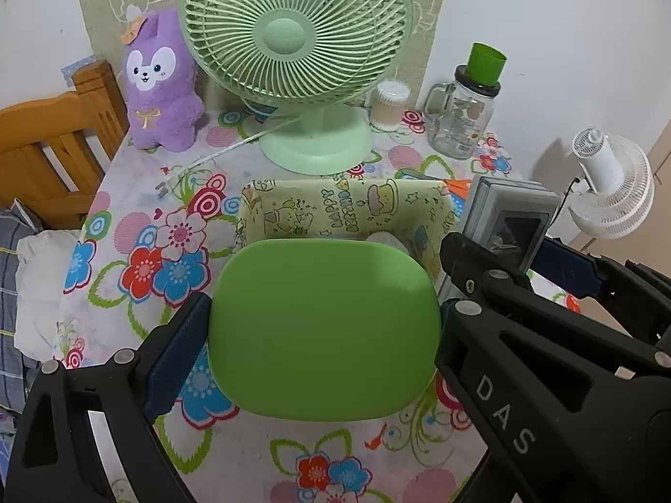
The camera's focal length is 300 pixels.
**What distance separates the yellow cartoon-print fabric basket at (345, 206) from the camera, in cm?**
~29.3 cm.

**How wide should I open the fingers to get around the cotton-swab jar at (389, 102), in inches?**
~2.3 in.

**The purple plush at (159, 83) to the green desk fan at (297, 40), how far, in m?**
~0.253 m.

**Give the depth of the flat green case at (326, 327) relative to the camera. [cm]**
~10.4 cm.

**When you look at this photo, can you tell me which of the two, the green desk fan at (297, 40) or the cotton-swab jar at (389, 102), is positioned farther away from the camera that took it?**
The cotton-swab jar.

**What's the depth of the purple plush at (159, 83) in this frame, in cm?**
~34.7 cm.

